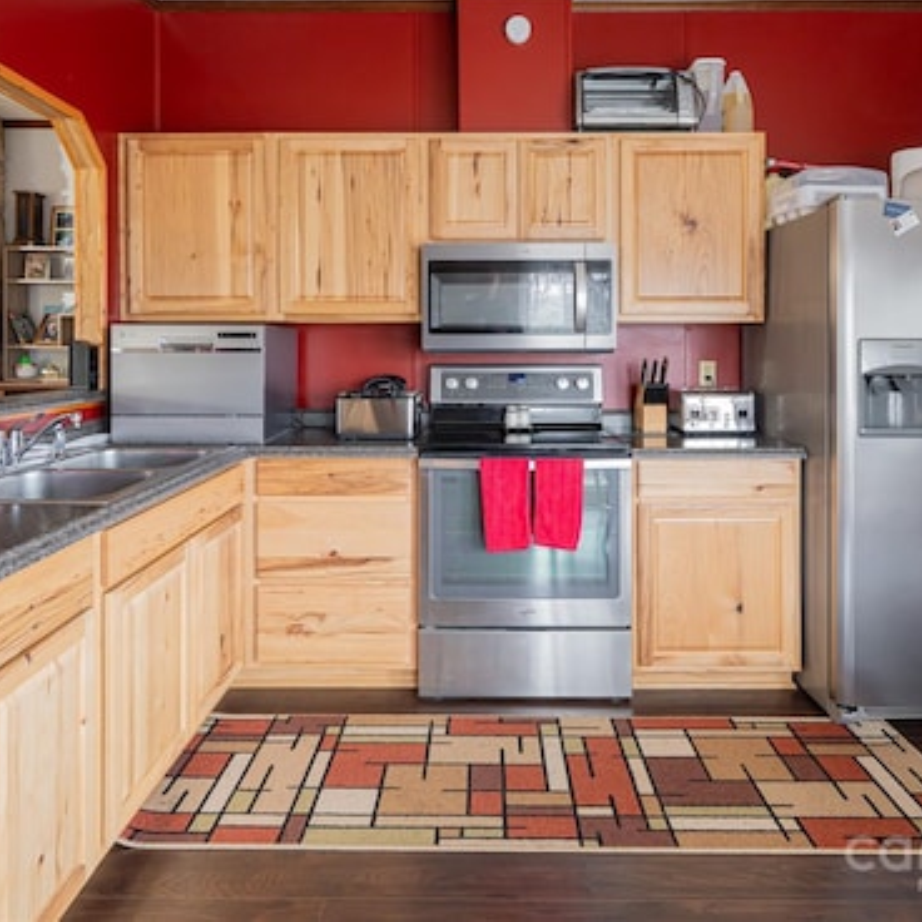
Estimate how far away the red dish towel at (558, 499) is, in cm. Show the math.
Edge pixels: (559, 457), (559, 550)
Real size ≈ 32.6 cm
Size in pixels = 550 - 457 = 93 px
Focal length ≈ 900 px
Distance from the camera = focal length × real size / size in pixels = 900 × 32.6 / 93 = 315.5 cm
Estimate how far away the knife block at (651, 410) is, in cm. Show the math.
Edge pixels: (651, 383), (651, 437)
Real size ≈ 21.8 cm
Size in pixels = 437 - 383 = 54 px
Distance from the camera = focal length × real size / size in pixels = 900 × 21.8 / 54 = 363.3 cm
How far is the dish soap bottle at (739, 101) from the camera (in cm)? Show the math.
Edge pixels: (737, 69), (737, 132)
Real size ≈ 25.5 cm
Size in pixels = 132 - 69 = 63 px
Distance from the camera = focal length × real size / size in pixels = 900 × 25.5 / 63 = 364.3 cm
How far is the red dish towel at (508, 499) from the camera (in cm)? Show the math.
Edge pixels: (504, 457), (505, 552)
Real size ≈ 33.5 cm
Size in pixels = √((505 - 504)² + (552 - 457)²) = 95 px
Distance from the camera = focal length × real size / size in pixels = 900 × 33.5 / 95 = 317.4 cm
